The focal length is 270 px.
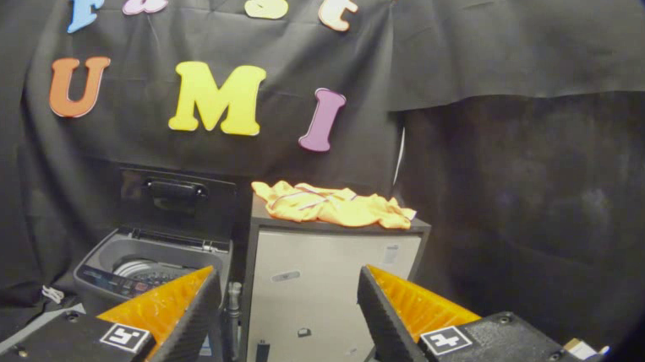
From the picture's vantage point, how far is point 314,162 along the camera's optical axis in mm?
1129

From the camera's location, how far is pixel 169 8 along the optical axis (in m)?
0.82

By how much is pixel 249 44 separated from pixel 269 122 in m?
0.40

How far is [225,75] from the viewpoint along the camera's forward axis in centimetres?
95.0

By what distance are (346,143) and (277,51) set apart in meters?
0.54

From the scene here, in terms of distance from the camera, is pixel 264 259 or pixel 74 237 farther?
pixel 74 237

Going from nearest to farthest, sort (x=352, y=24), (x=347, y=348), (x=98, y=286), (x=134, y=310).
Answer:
(x=134, y=310)
(x=98, y=286)
(x=347, y=348)
(x=352, y=24)

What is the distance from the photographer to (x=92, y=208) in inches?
34.13

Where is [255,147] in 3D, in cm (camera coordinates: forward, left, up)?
(104.1, 26.1, 15.1)

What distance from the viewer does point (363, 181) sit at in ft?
3.84

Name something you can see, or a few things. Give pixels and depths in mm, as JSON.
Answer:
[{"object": "pale cabinet", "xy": [315, 313], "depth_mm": 552}, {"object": "grey top-loading washer", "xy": [145, 262], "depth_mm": 650}]

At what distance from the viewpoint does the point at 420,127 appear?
107.6 centimetres

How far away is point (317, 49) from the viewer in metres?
1.04

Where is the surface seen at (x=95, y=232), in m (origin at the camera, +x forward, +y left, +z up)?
(0.889, 1.015, -0.297)

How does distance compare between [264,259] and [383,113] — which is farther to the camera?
[383,113]

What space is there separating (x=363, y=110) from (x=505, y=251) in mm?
863

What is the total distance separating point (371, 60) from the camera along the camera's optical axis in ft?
3.74

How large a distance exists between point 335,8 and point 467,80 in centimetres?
75.5
